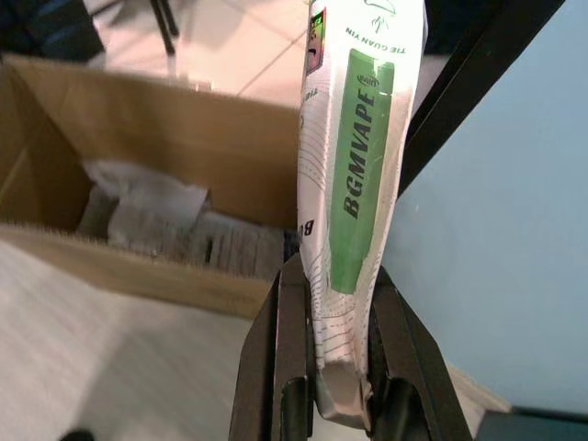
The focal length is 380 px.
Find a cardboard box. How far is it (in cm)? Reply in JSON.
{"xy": [66, 114], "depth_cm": 49.3}
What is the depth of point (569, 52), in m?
0.190
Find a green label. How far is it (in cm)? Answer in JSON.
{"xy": [370, 75], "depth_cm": 7.2}
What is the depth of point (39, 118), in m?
0.485
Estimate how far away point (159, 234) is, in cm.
64.0
